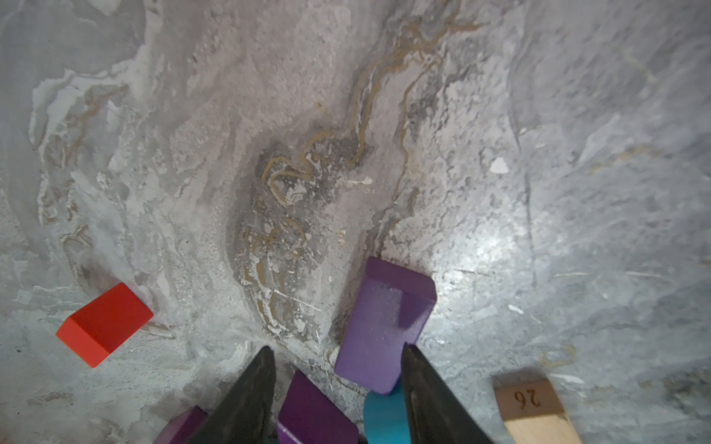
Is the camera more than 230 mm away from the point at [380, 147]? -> no
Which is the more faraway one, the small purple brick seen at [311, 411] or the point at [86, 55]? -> the small purple brick seen at [311, 411]
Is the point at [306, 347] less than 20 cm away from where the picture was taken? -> yes
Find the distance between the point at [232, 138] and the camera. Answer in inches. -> 4.3 in
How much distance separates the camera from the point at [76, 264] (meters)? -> 0.172 m
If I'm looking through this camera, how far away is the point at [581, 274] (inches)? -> 3.7 in
